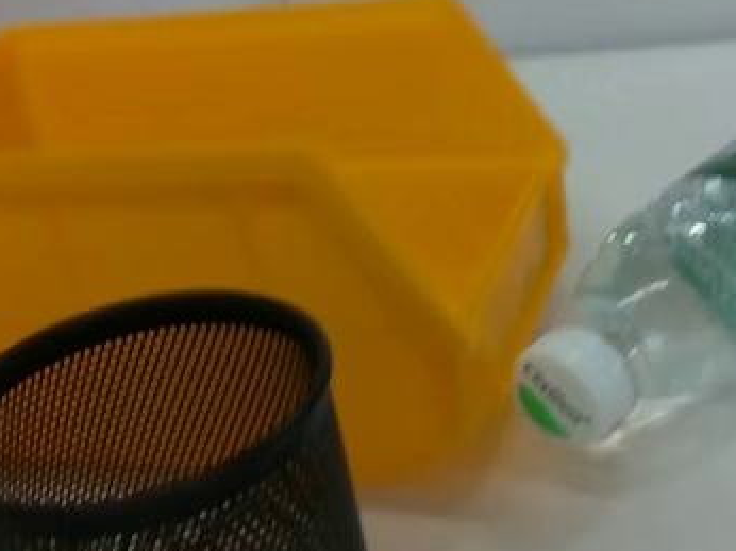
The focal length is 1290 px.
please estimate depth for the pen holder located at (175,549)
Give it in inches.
9.2 inches.
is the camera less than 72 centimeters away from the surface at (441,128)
Yes.
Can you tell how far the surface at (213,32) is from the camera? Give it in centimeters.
46.8 centimeters.
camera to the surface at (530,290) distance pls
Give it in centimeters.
41.9 centimeters.
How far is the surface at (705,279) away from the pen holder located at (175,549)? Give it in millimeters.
210 millimeters.
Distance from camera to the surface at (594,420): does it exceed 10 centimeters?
Yes.
